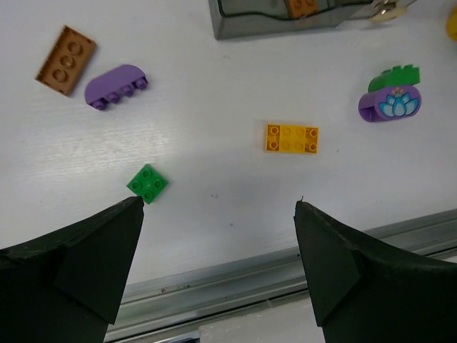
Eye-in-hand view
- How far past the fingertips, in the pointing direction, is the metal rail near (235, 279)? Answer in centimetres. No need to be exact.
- 4 cm
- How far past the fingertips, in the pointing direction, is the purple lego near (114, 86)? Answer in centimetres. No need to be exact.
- 16 cm
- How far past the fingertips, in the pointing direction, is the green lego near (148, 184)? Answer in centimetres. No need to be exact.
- 10 cm
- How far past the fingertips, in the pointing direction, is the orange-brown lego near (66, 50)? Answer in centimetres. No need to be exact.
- 19 cm
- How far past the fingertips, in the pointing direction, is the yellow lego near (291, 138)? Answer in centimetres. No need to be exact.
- 15 cm
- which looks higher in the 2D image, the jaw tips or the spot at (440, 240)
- the jaw tips
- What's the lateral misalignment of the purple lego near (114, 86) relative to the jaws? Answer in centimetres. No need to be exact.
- 11 cm to the left
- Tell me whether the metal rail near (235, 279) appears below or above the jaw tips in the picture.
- below
